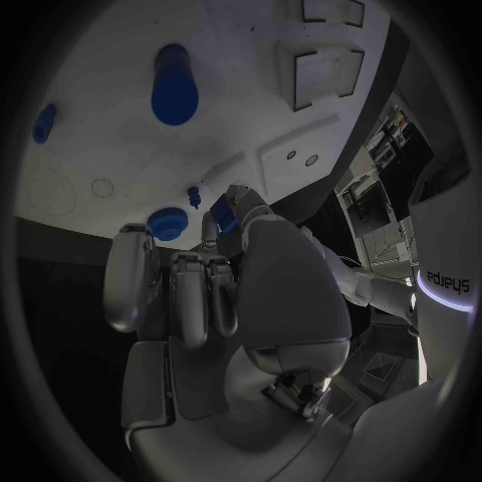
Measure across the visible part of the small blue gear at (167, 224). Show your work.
True span ~ 4.3 cm
Endpoints: (167, 208), (167, 240)
Apparent span = 240 - 208 = 32 px
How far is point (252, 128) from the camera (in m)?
0.11
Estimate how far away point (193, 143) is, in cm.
10.3
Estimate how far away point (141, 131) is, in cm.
6.2
